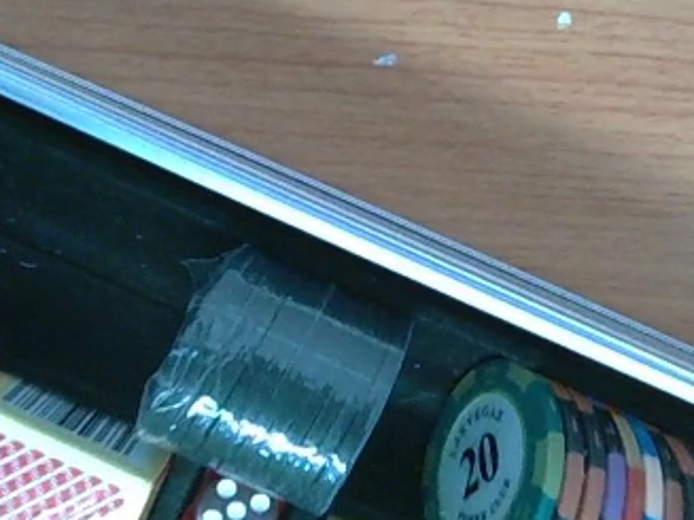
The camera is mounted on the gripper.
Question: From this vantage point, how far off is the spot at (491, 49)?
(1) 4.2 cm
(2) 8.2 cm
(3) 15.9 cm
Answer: (3) 15.9 cm

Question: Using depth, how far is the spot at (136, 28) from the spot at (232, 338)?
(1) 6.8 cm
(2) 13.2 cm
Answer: (1) 6.8 cm

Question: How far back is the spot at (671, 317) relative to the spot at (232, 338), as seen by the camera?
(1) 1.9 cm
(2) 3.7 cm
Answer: (2) 3.7 cm

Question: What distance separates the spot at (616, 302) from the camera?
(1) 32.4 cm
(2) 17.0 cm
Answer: (2) 17.0 cm

